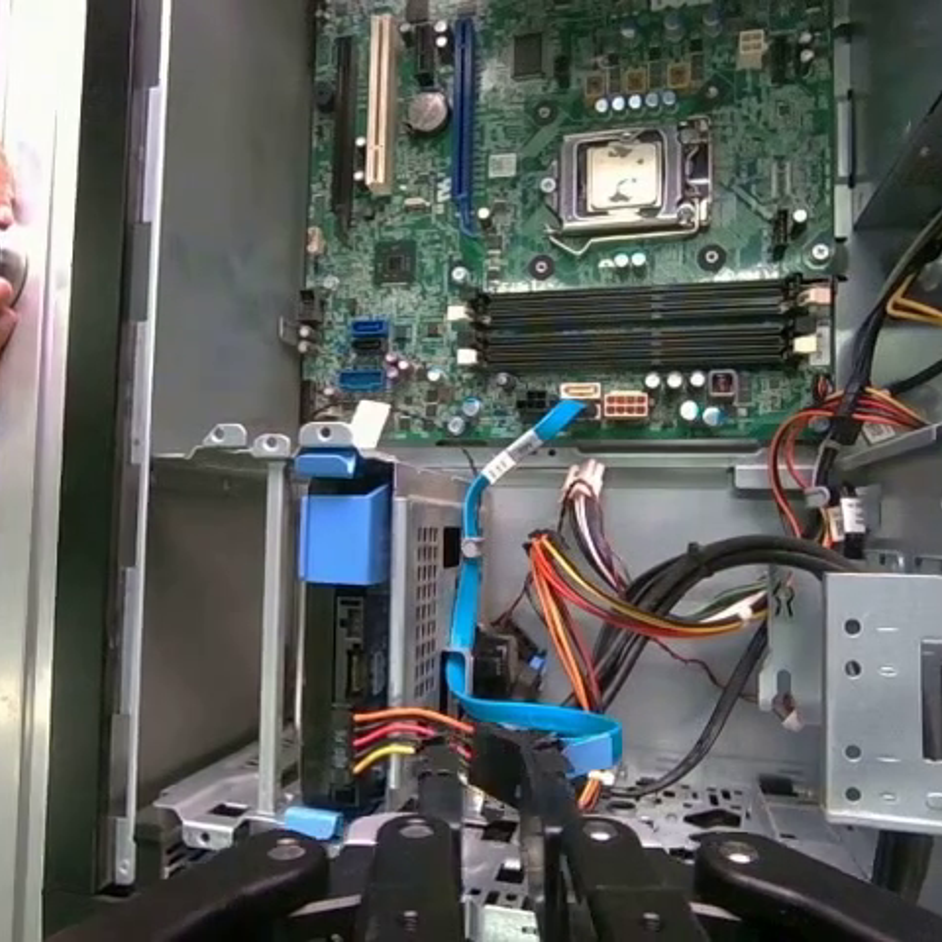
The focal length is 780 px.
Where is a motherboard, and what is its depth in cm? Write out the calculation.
Position in the image: (575, 195)
Endpoints: (309, 222), (831, 222)
Size in pixels = 831 − 309 = 522 px
Actual size ≈ 24.5 cm
Depth = focal length × actual size / size in pixels = 780 × 24.5 / 522 = 36.6 cm
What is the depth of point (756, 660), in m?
0.333
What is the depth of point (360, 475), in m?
0.237
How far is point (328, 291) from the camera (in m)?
0.392
